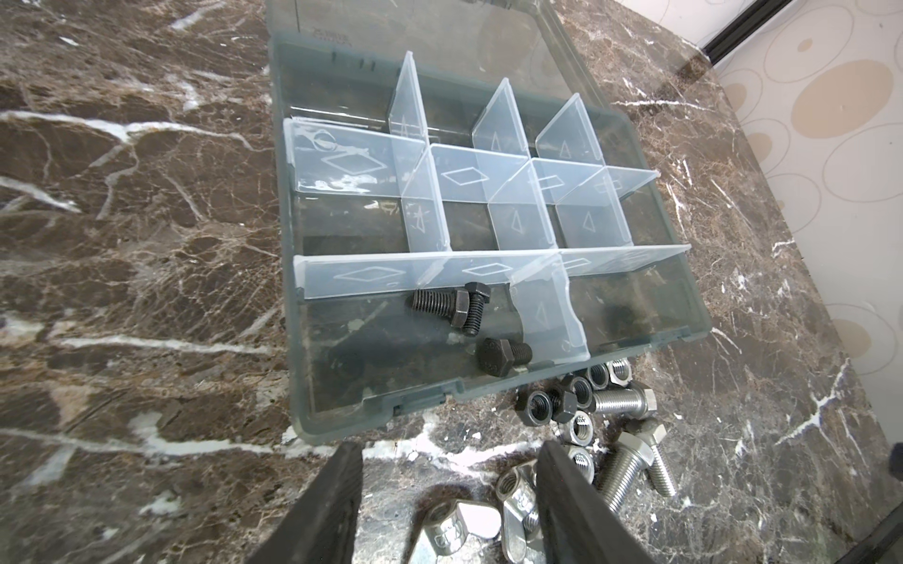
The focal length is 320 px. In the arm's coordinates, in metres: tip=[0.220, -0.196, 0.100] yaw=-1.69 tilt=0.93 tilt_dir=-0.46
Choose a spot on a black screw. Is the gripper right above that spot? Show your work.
Black screw: pixel (478, 288)
Spot straight below the gripper: (375, 445)
Gap right in the picture ~ 0.055 m
Gap up in the picture ~ 0.086 m
Picture right, in the arm's axes = (cos(yaw), sin(yaw)) = (cos(-1.69), sin(-1.69)) = (-0.119, -0.993)
Picture up, in the arm's axes = (-sin(yaw), cos(yaw)) = (0.993, -0.119)
Move = gap right * picture right + gap up * picture up = 0.055 * (-0.119, -0.993) + 0.086 * (0.993, -0.119) = (0.079, -0.065) m
Target = tip + move = (0.220, -0.196) + (0.079, -0.065) = (0.299, -0.261) m
Length of the move = sqrt(0.079**2 + (-0.065)**2) = 0.102 m
Lined up (within 0.02 m)? 0.102 >= 0.02, so no
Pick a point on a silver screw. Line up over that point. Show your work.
Silver screw: pixel (635, 402)
Spot straight below the gripper: (375, 445)
Gap right in the picture ~ 0.185 m
Gap up in the picture ~ 0.022 m
Picture right, in the arm's axes = (cos(yaw), sin(yaw)) = (cos(-1.69), sin(-1.69)) = (-0.119, -0.993)
Picture up, in the arm's axes = (-sin(yaw), cos(yaw)) = (0.993, -0.119)
Move = gap right * picture right + gap up * picture up = 0.185 * (-0.119, -0.993) + 0.022 * (0.993, -0.119) = (0.000, -0.186) m
Target = tip + move = (0.220, -0.196) + (0.000, -0.186) = (0.220, -0.382) m
Length of the move = sqrt(0.000**2 + (-0.186)**2) = 0.186 m
Lined up before the move (within 0.02 m)? 0.186 >= 0.02, so no
